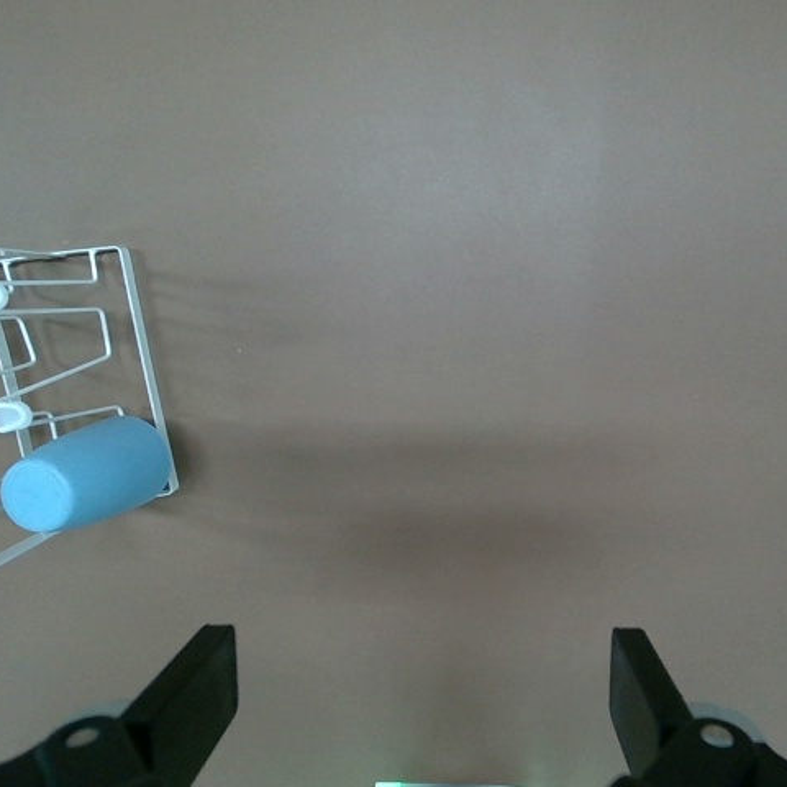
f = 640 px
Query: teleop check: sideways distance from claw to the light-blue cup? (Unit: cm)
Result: 25.8 left
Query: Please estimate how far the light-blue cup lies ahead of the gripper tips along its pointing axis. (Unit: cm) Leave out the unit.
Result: 30.5
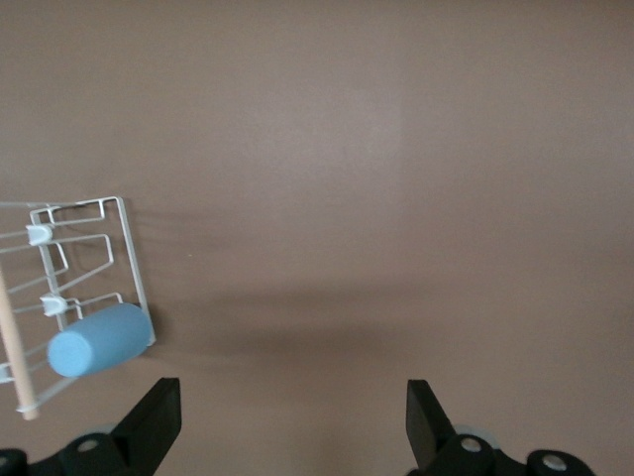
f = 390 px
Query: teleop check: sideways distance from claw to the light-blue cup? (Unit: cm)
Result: 24.3 left
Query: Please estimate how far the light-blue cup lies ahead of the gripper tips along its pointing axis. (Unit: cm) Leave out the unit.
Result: 29.1
